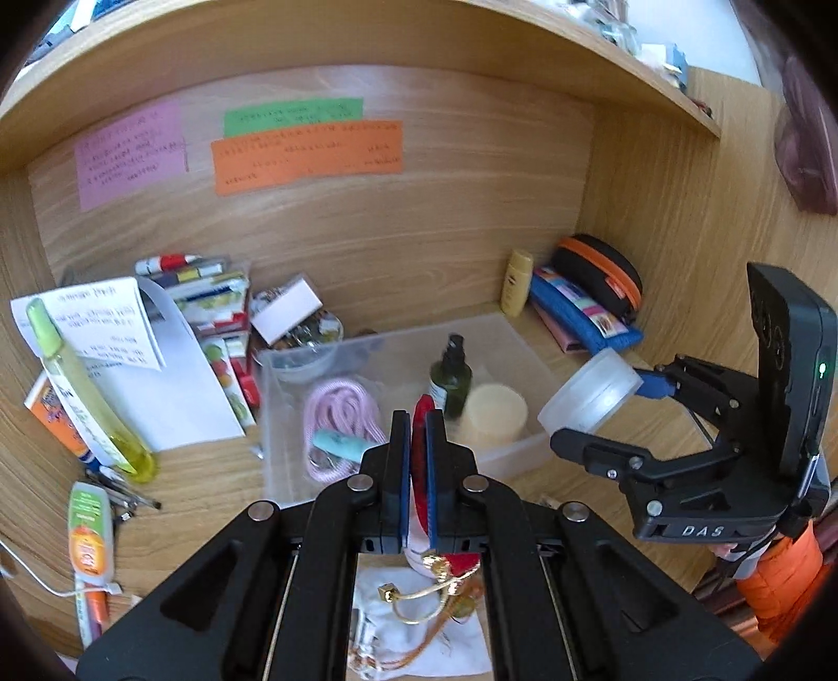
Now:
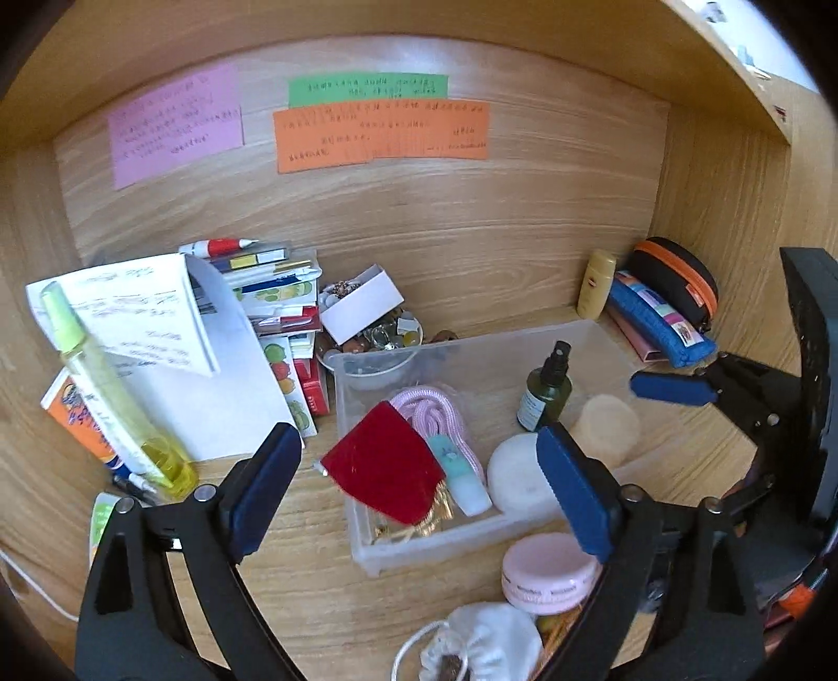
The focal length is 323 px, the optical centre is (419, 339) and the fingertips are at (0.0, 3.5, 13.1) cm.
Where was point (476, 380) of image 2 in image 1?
[390, 371]
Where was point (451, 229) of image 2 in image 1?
[370, 238]
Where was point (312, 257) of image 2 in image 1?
[244, 270]
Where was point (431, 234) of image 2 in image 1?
[352, 243]
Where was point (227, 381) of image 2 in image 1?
[174, 376]
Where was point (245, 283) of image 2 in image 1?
[189, 294]
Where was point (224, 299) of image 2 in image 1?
[170, 310]
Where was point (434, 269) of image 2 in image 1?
[356, 274]
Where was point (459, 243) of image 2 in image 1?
[378, 250]
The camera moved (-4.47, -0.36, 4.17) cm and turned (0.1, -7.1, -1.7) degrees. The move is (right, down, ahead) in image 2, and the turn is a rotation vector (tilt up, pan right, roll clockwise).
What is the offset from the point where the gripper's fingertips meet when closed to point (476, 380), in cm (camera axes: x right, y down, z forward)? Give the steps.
Same point in image 1: (390, 371)
Lens distortion: small
Without the rotation = (390, 371) rotated by (-0.1, 7.1, 1.7) degrees = (429, 371)
Disparity in x = 429 - 476 = -47 px
Pixels from centre = 429 - 419 = 10 px
Depth = (focal length × move right - pixels from centre × move ahead) / disparity = (323 × (-4.47) - 10 × 4.17) / (-47) = (-1443.81 - 41.7) / (-47) = -1485.51 / (-47) = 31.6 cm
Right of the camera = (x - centre x) × depth / focal length = (476 - 419) × 31.6 / 323 = 5.6 cm
Down from the camera = (y - centre y) × depth / focal length = (380 - 339) × 31.6 / 323 = 4.0 cm
Offset = (right, down, depth) - fingertips = (5.6, 4.0, 31.6) - (0.0, 3.5, 13.1) = (5.6, 0.5, 18.5) cm
Would closing now pinch that exact spot? no
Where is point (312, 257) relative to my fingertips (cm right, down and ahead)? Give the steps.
Same point in image 1: (244, 270)
Lens distortion: too large to triangulate
Depth ≈ 26.3 cm
Right of the camera ≈ -9.3 cm
Down from the camera ≈ -7.1 cm
Offset = (right, down, depth) - fingertips = (-9.3, -7.1, 26.3) - (0.0, 3.5, 13.1) = (-9.3, -10.6, 13.2) cm
Would closing now pinch that exact spot? no
